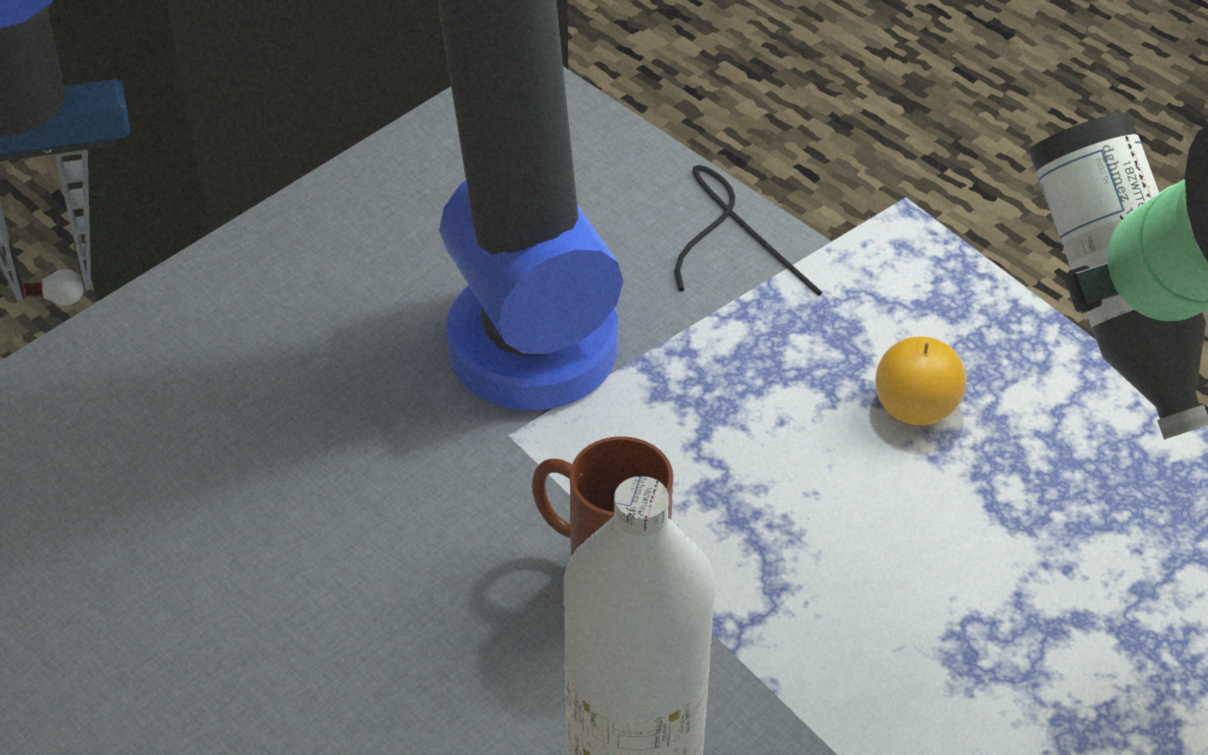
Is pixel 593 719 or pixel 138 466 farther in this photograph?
pixel 138 466

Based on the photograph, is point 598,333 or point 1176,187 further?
point 598,333

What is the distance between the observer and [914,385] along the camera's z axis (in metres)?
1.56

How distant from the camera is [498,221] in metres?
1.50

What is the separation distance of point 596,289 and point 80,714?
47.8 centimetres

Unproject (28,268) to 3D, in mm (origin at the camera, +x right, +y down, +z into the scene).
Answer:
(-843, -160, 3053)

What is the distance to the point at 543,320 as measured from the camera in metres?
1.55

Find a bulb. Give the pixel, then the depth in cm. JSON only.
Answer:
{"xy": [58, 287], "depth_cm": 137.5}

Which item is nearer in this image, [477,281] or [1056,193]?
[1056,193]

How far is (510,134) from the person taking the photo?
56.28 inches

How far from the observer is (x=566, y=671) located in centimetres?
126.1

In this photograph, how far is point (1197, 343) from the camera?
1.29 meters

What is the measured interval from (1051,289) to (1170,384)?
177.4cm

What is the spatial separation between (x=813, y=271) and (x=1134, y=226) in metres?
0.52

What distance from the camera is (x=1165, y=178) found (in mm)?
3194

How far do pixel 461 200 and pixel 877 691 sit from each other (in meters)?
0.47

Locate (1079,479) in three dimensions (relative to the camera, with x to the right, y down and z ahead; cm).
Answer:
(35.7, 7.7, 156.6)

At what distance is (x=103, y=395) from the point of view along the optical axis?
1.62m
